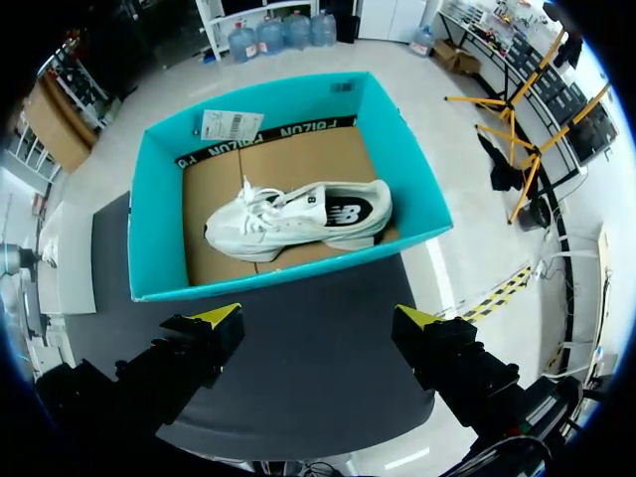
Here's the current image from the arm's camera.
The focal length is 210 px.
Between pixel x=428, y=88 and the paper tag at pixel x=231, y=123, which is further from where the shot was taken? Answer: pixel x=428, y=88
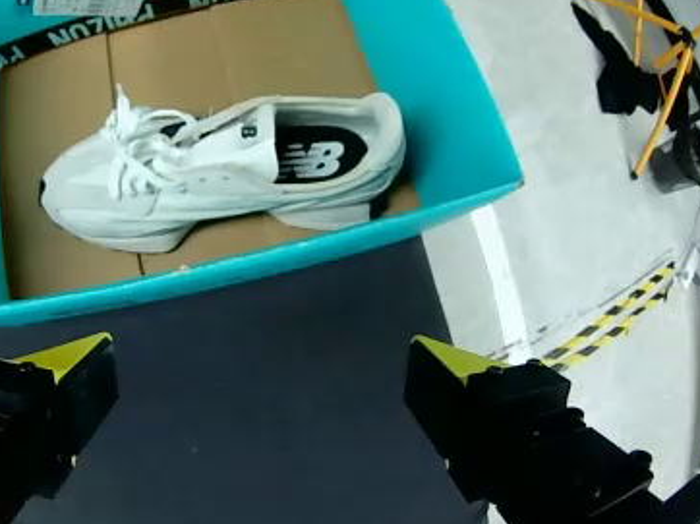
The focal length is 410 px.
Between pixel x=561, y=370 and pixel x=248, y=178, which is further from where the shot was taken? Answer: pixel x=561, y=370
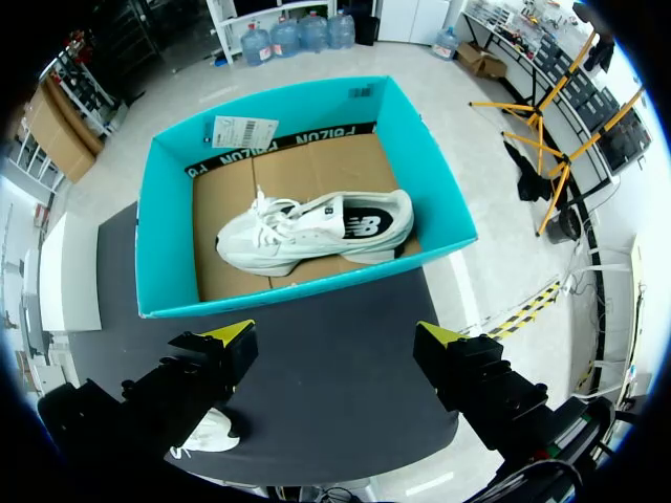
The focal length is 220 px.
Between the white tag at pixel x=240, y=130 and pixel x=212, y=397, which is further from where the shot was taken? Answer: the white tag at pixel x=240, y=130
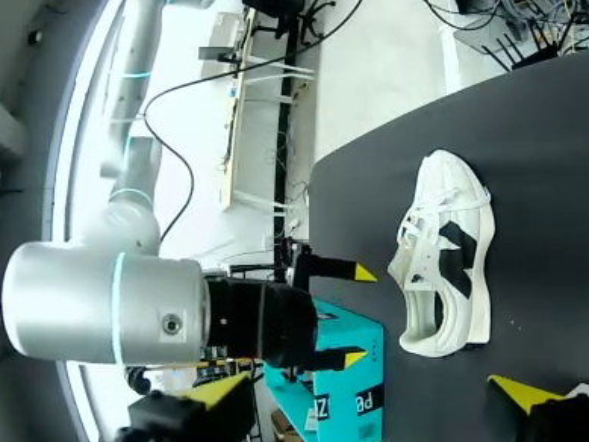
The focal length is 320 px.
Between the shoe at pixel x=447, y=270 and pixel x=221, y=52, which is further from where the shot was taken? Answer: pixel x=221, y=52
